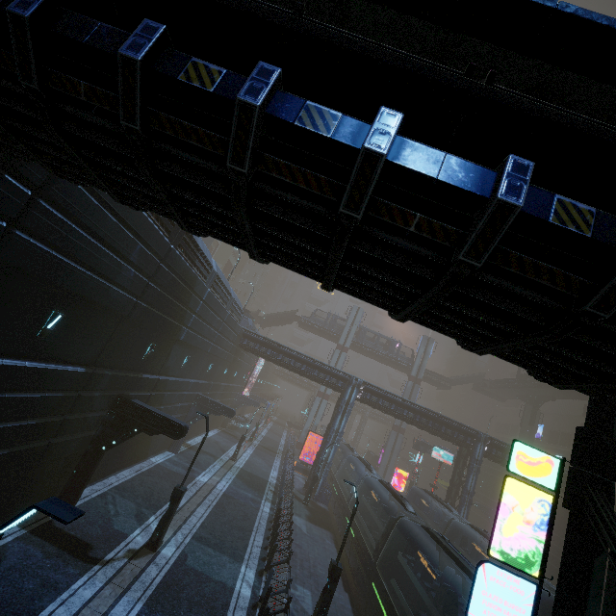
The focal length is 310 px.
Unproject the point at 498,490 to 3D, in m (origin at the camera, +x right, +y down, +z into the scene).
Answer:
(26.98, 25.89, 43.72)

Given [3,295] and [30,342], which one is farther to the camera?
[30,342]

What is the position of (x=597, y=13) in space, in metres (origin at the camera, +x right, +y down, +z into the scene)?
(2.40, -2.44, 2.56)

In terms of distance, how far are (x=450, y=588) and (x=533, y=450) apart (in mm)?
10277

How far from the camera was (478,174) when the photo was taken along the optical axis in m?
3.05

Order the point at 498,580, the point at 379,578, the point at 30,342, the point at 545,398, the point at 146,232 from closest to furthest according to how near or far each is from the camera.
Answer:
the point at 498,580
the point at 30,342
the point at 146,232
the point at 379,578
the point at 545,398

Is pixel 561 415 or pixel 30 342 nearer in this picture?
pixel 30 342

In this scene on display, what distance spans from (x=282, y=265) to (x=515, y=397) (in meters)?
66.4

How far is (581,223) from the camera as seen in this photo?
2943 mm

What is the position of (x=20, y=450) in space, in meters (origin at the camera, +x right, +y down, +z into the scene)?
(-9.52, 4.74, 10.21)

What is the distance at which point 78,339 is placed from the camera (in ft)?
35.9

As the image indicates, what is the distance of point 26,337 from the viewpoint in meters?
8.96

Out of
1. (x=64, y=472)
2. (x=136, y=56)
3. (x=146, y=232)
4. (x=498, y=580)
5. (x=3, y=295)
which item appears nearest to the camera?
(x=136, y=56)

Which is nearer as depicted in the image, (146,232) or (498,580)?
(498,580)

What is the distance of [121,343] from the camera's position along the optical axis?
13.5m

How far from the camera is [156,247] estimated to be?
12688mm

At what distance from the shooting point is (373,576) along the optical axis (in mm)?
15586

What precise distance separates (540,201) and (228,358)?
101ft

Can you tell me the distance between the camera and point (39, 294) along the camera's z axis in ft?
28.9

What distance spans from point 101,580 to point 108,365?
7.53m

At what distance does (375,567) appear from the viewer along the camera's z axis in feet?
51.5

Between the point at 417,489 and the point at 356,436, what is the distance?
49.7 m

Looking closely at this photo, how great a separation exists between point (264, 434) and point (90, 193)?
4859 cm
